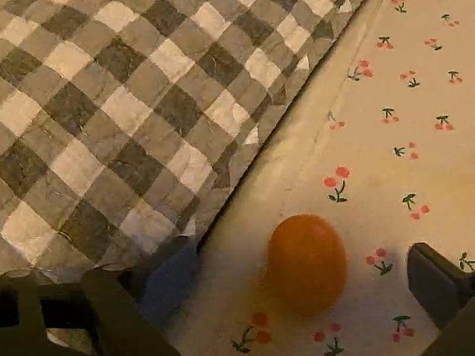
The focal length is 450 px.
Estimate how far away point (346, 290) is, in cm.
17.5
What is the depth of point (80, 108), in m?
0.153
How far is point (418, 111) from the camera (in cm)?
23.8
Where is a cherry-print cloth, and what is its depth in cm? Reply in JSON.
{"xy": [463, 47], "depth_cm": 27.4}
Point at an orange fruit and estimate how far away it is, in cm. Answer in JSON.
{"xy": [306, 263], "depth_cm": 15.6}
